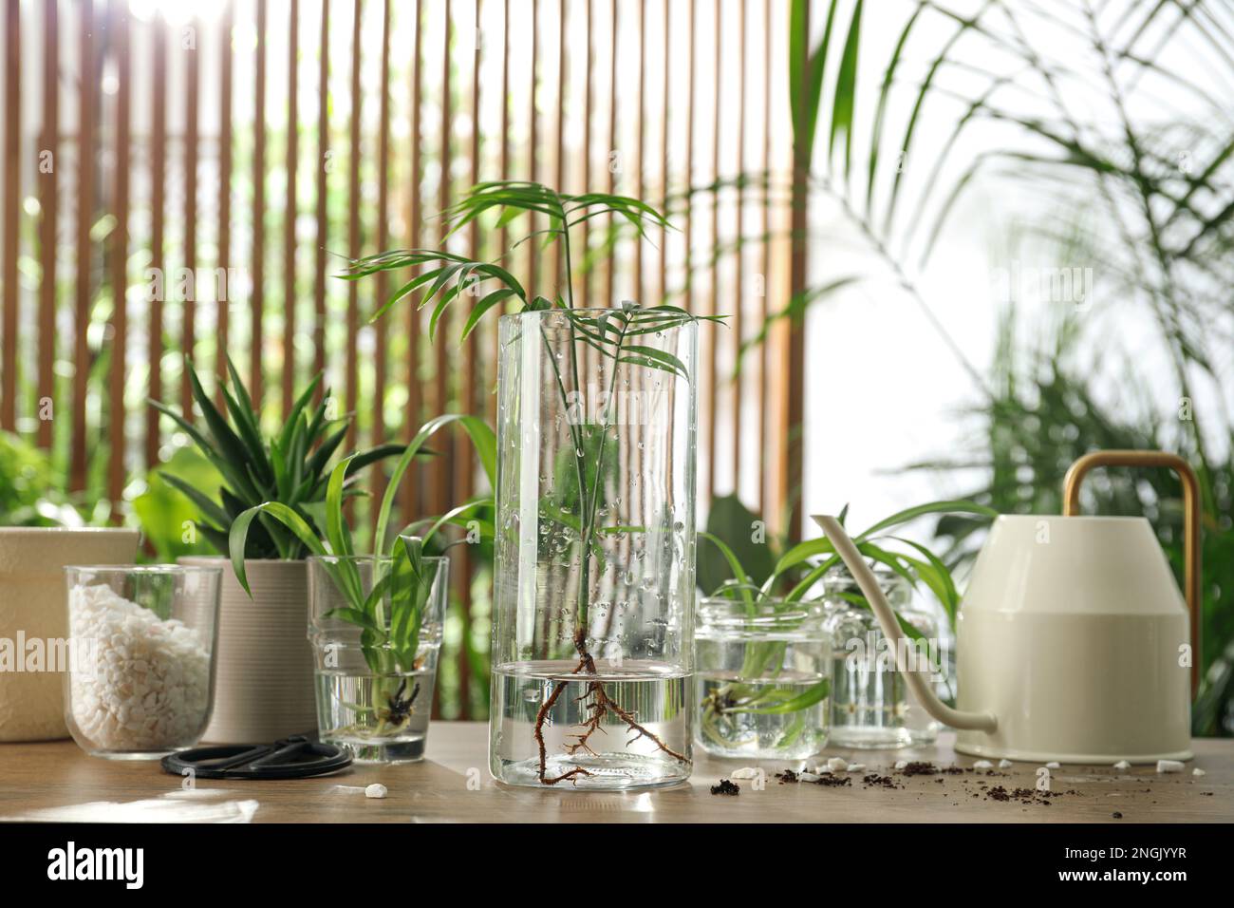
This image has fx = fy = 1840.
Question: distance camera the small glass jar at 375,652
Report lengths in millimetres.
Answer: 951

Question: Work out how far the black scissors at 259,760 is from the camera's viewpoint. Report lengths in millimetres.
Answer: 920

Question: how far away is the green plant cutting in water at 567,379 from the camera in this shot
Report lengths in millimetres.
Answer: 905

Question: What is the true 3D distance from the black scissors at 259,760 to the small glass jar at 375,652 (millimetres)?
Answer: 80

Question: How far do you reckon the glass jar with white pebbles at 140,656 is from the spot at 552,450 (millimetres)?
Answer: 247

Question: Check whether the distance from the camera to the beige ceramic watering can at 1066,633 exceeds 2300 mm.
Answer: no

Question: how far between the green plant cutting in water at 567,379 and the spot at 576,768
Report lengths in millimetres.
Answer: 189

